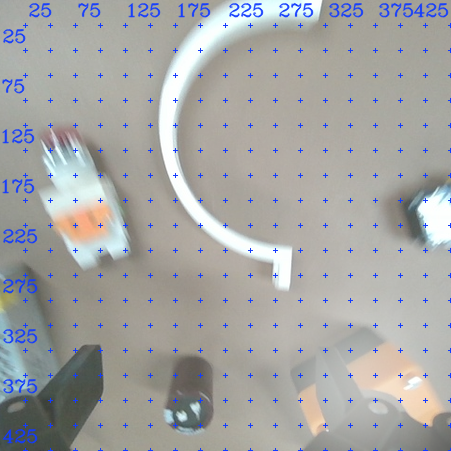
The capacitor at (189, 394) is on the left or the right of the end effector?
Left
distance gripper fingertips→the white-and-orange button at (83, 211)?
Roughly 12.0 cm
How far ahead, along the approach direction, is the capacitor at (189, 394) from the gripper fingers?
Roughly 5.0 cm
